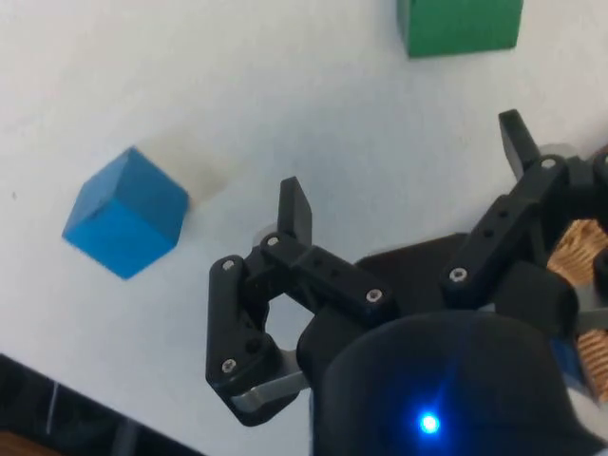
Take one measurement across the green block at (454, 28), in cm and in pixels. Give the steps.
Physical size ≈ 5.2 cm
Opposite edges: (401, 28), (519, 28)
Apparent size = 519 - 401 = 118 px
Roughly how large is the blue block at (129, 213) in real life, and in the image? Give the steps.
Physical size ≈ 6.7 cm
Opposite edges: (93, 257), (163, 174)
Apparent size = sqrt((163 - 93)^2 + (257 - 174)^2) = 109 px
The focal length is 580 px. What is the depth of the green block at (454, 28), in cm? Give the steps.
Distance from the camera = focal length * physical size / apparent size = 580 * 5.2 / 118 = 25.6 cm
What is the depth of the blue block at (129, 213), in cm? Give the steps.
Distance from the camera = focal length * physical size / apparent size = 580 * 6.7 / 109 = 35.7 cm
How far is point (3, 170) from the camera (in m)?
0.374
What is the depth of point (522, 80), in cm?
33.2
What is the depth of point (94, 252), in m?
0.352
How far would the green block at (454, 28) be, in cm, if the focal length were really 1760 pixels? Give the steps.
Distance from the camera = focal length * physical size / apparent size = 1760 * 5.2 / 118 = 77.6 cm
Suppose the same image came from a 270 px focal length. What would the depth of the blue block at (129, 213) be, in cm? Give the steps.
Distance from the camera = focal length * physical size / apparent size = 270 * 6.7 / 109 = 16.6 cm
